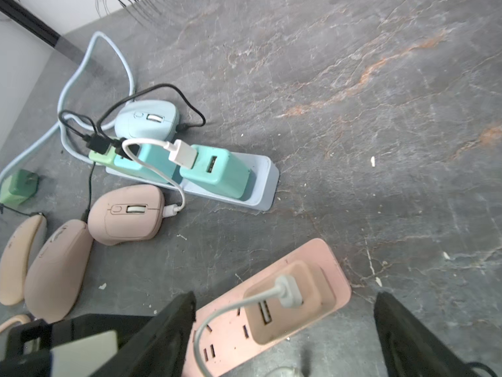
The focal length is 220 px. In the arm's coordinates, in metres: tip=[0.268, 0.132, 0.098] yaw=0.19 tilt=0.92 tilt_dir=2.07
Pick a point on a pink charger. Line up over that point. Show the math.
Pink charger: pixel (310, 299)
Where the gripper would land: (292, 302)
Error right in the image ≈ 0.006 m
Error up in the image ≈ 0.001 m
Image right, in the arm's axes = (cos(yaw), sin(yaw)) = (cos(0.19), sin(0.19)) = (0.982, 0.189)
Image up, in the arm's axes = (-sin(yaw), cos(yaw)) = (-0.189, 0.982)
Move = error right × image right + error up × image up = 0.006 × (0.982, 0.189) + 0.001 × (-0.189, 0.982) = (0.006, 0.002) m
Goal = tip + move = (0.268, 0.132) + (0.006, 0.002) = (0.274, 0.134) m
Distance to move = √(0.006² + 0.002²) = 0.006 m
Lined up already (within 0.02 m)? 0.006 < 0.02, so yes
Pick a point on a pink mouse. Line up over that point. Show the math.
Pink mouse: pixel (125, 215)
Where the gripper would land: (292, 302)
Error right in the image ≈ -0.204 m
Error up in the image ≈ 0.065 m
Image right, in the arm's axes = (cos(yaw), sin(yaw)) = (cos(0.19), sin(0.19)) = (0.982, 0.189)
Image up, in the arm's axes = (-sin(yaw), cos(yaw)) = (-0.189, 0.982)
Move = error right × image right + error up × image up = -0.204 × (0.982, 0.189) + 0.065 × (-0.189, 0.982) = (-0.213, 0.025) m
Goal = tip + move = (0.268, 0.132) + (-0.213, 0.025) = (0.055, 0.157) m
Distance to move = √((-0.213)² + 0.025²) = 0.214 m
Lined up already (within 0.02 m)? 0.214 ≥ 0.02, so no
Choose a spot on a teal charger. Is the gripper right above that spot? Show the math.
Teal charger: pixel (215, 173)
Where the gripper would land: (292, 302)
Error right in the image ≈ -0.059 m
Error up in the image ≈ 0.071 m
Image right, in the arm's axes = (cos(yaw), sin(yaw)) = (cos(0.19), sin(0.19)) = (0.982, 0.189)
Image up, in the arm's axes = (-sin(yaw), cos(yaw)) = (-0.189, 0.982)
Move = error right × image right + error up × image up = -0.059 × (0.982, 0.189) + 0.071 × (-0.189, 0.982) = (-0.071, 0.059) m
Goal = tip + move = (0.268, 0.132) + (-0.071, 0.059) = (0.197, 0.191) m
Distance to move = √((-0.071)² + 0.059²) = 0.092 m
Lined up (within 0.02 m)? 0.092 ≥ 0.02, so no
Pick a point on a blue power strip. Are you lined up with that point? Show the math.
Blue power strip: pixel (262, 187)
Where the gripper would land: (292, 302)
Error right in the image ≈ -0.045 m
Error up in the image ≈ 0.076 m
Image right, in the arm's axes = (cos(yaw), sin(yaw)) = (cos(0.19), sin(0.19)) = (0.982, 0.189)
Image up, in the arm's axes = (-sin(yaw), cos(yaw)) = (-0.189, 0.982)
Move = error right × image right + error up × image up = -0.045 × (0.982, 0.189) + 0.076 × (-0.189, 0.982) = (-0.059, 0.066) m
Goal = tip + move = (0.268, 0.132) + (-0.059, 0.066) = (0.209, 0.198) m
Distance to move = √((-0.059)² + 0.066²) = 0.089 m
Lined up (within 0.02 m)? 0.089 ≥ 0.02, so no
